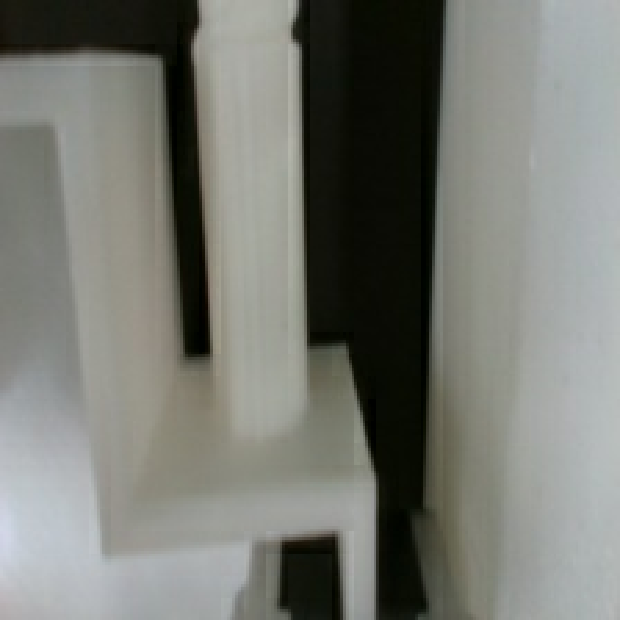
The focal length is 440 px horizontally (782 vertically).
the spot at pixel <76, 480> further than 7 inches from cam
True or false?
False.
What's nearer the camera in this picture, the spot at pixel <339, 280> or the spot at pixel <286, 42>?
The spot at pixel <286, 42>.
Work out how far the spot at pixel <397, 377> is from the camera's viewpoint. Use inches.
3.3 inches.
Estimate how far from the lens the spot at pixel <427, 308> is. Use inches.
3.4 inches.
